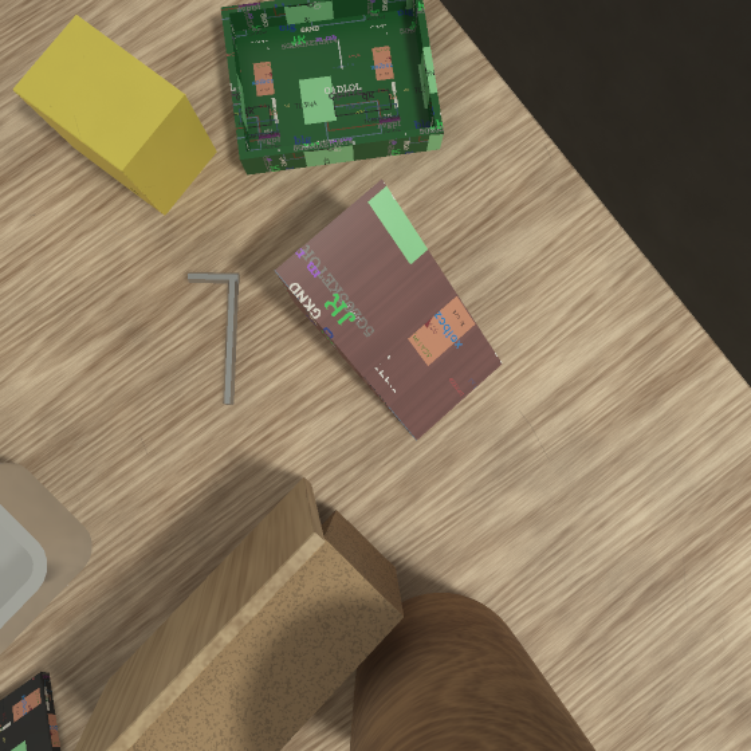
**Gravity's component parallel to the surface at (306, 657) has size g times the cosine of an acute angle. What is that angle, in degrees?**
90

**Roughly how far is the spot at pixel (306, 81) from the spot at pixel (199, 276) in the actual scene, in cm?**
11.9

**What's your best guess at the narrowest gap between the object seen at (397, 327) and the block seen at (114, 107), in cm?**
8.2

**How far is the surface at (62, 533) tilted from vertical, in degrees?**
0

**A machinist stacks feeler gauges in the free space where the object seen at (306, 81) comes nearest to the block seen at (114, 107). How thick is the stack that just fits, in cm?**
1.4

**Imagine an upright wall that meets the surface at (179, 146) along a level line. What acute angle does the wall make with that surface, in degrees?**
0

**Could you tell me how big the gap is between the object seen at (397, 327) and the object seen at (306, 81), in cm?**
3.9

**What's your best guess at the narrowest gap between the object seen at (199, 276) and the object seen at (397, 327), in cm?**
2.8

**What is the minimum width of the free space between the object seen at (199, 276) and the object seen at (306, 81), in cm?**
5.4

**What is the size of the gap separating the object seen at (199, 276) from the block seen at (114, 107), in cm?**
3.4

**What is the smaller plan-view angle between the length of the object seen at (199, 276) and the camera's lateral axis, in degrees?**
89

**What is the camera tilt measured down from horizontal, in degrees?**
85

